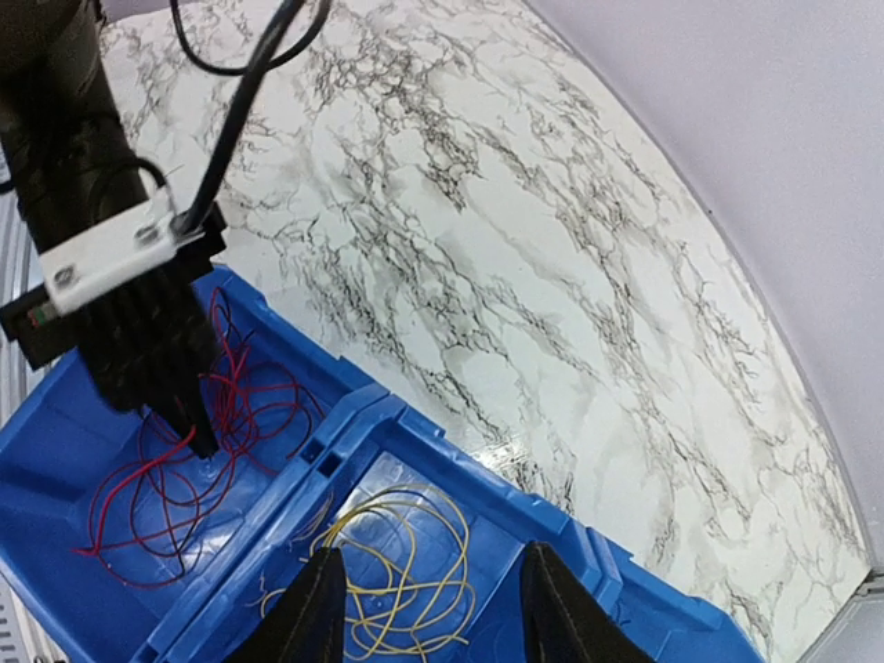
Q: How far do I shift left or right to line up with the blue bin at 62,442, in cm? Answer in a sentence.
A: Lining my fingers up with the blue bin at 62,442 takes a sideways move of 22.9 cm left.
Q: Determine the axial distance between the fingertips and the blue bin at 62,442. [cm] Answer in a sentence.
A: The approach-axis offset between the TCP and the blue bin at 62,442 is 11.5 cm.
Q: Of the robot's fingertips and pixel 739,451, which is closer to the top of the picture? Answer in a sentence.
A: Pixel 739,451 is closer to the top edge than the robot's fingertips.
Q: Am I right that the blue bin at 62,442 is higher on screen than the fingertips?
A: Yes.
